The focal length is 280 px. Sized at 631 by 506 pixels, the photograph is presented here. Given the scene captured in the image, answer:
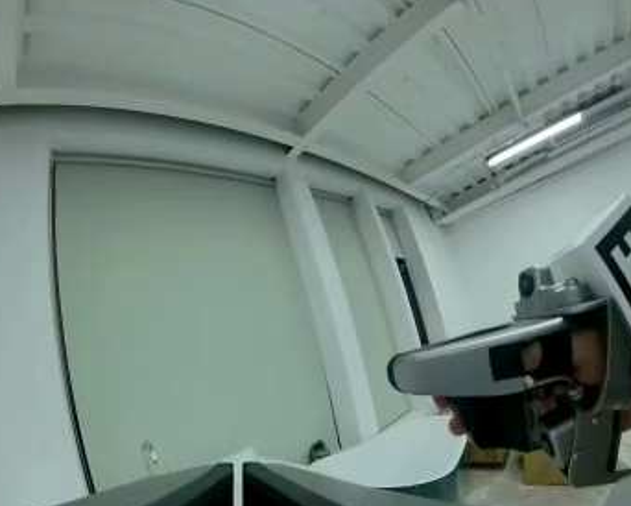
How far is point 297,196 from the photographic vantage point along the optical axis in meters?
2.153

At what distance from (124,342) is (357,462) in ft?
4.439

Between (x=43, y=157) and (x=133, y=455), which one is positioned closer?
(x=133, y=455)

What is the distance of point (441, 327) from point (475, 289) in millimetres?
1454

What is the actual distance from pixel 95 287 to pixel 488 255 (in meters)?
4.714

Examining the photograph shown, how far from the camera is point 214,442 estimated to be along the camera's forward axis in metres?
1.070

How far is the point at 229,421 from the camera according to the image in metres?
1.175

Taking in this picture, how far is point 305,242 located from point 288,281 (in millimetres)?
316

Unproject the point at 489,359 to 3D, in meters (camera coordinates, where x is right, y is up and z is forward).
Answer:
(0.090, -0.047, 0.130)

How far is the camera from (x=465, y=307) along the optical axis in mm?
3949

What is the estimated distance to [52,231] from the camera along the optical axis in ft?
3.198

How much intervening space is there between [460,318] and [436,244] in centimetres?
101.9

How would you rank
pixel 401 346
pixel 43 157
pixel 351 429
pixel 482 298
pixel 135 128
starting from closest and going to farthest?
pixel 43 157
pixel 135 128
pixel 351 429
pixel 401 346
pixel 482 298

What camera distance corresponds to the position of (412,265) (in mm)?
3382

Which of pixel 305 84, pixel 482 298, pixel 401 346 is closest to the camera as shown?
pixel 305 84

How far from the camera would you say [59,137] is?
1079 millimetres

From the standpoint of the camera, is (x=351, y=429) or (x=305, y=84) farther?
(x=305, y=84)

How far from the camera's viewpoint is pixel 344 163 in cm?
264.1

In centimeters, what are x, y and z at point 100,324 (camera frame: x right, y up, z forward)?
(-93.6, -27.0, 96.0)

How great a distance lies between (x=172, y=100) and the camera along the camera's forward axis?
4.695 ft

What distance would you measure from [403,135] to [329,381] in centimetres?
237.9

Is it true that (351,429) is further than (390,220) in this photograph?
No

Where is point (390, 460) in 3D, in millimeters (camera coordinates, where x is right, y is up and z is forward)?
(445, -1010, 1191)
